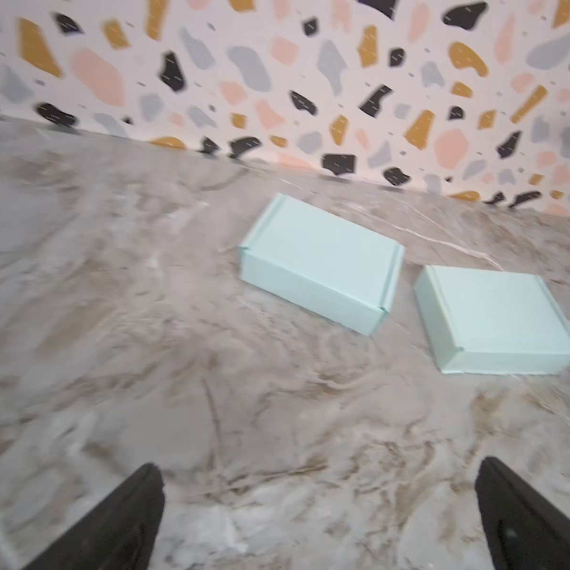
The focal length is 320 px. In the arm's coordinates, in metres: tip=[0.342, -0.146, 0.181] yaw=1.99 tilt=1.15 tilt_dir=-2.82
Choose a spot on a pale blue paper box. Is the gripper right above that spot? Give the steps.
Pale blue paper box: at (313, 258)
Going straight down, the gripper lands at: (263, 538)
Offset right in the image ≈ 0.024 m
Offset up in the image ≈ 0.217 m
Image right, in the arm's axes = (cos(yaw), sin(yaw)) = (cos(1.99), sin(1.99)) = (-0.407, 0.913)
Image up, in the arm's axes = (-sin(yaw), cos(yaw)) = (-0.913, -0.407)
Move = offset right × image right + offset up × image up = 0.024 × (-0.407, 0.913) + 0.217 × (-0.913, -0.407) = (-0.208, -0.066) m
Goal = tip + move = (0.342, -0.146) + (-0.208, -0.066) = (0.134, -0.212) m
Length of the move = √((-0.208)² + (-0.066)²) = 0.218 m
Lined up (within 0.02 m)? 0.218 ≥ 0.02, so no
